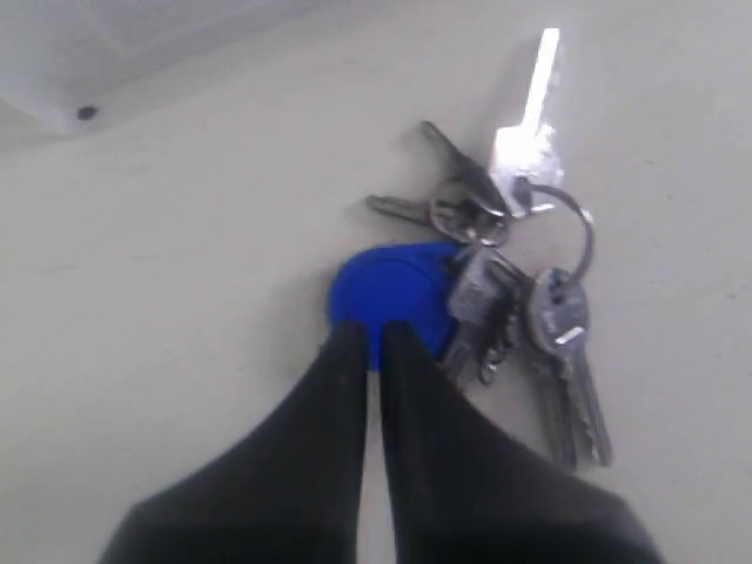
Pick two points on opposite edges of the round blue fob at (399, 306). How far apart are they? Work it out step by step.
Actual size ≈ 3.0 cm
Endpoints: (326, 306), (448, 306)
Apparent size = 448 − 326 = 122 px
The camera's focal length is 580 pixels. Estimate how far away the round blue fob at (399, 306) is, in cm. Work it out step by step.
Depth = focal length × actual size ÷ apparent size = 580 × 3.0 ÷ 122 = 14.3 cm
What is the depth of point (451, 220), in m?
0.153
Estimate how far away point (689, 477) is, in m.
0.155
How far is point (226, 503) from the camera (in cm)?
6.3
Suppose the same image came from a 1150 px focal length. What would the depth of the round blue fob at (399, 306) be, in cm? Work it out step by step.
Depth = focal length × actual size ÷ apparent size = 1150 × 3.0 ÷ 122 = 28.3 cm
